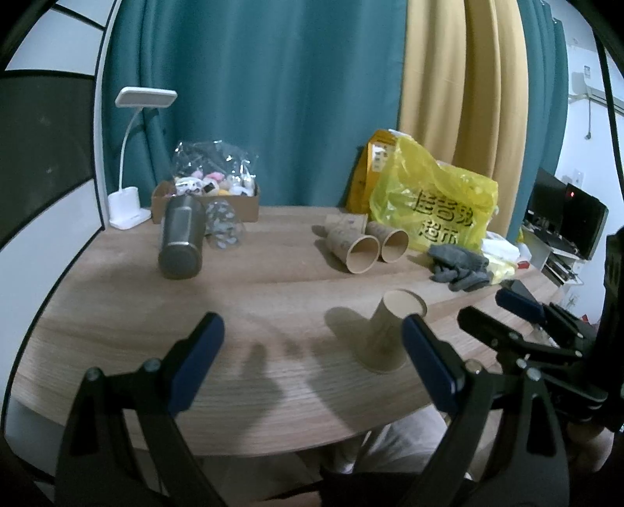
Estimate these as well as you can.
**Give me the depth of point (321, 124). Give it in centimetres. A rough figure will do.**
approximately 58 cm

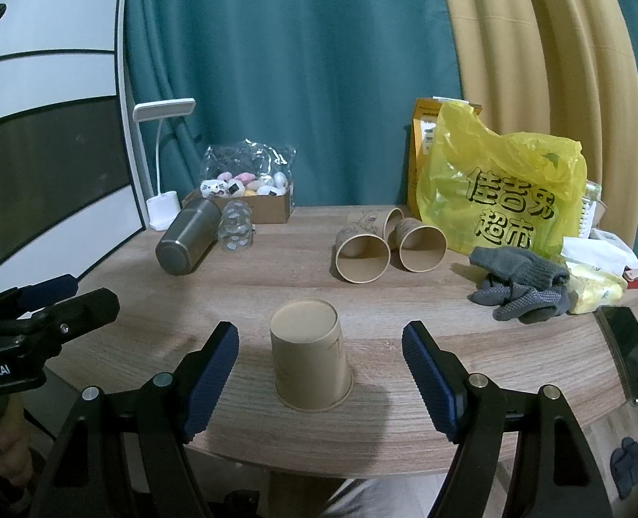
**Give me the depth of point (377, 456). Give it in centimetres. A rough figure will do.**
approximately 17 cm

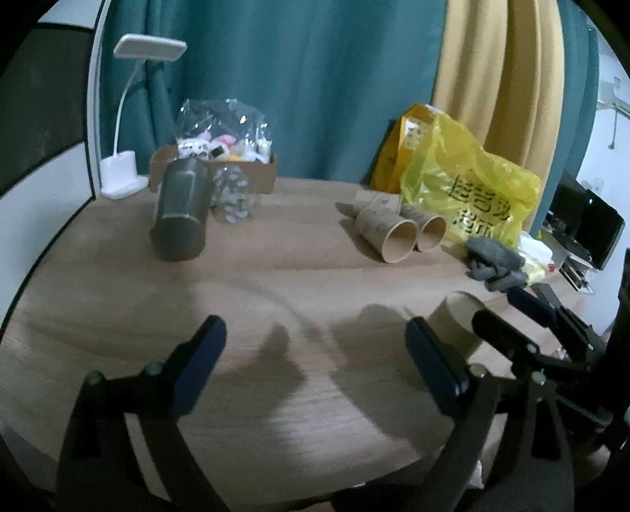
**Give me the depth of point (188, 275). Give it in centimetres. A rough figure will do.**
approximately 26 cm

